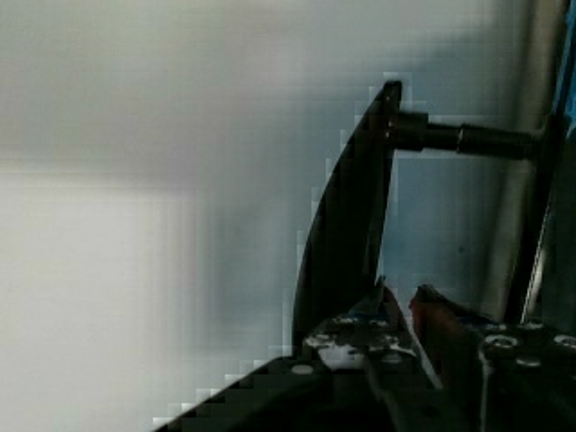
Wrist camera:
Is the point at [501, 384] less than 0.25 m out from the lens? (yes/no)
yes
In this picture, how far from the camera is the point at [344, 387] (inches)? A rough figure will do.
~4 in
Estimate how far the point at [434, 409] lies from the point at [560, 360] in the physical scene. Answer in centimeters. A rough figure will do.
~5 cm
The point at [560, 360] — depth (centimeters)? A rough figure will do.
~11 cm
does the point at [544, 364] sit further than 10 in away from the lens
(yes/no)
no
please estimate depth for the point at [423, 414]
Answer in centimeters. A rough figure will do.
~8 cm
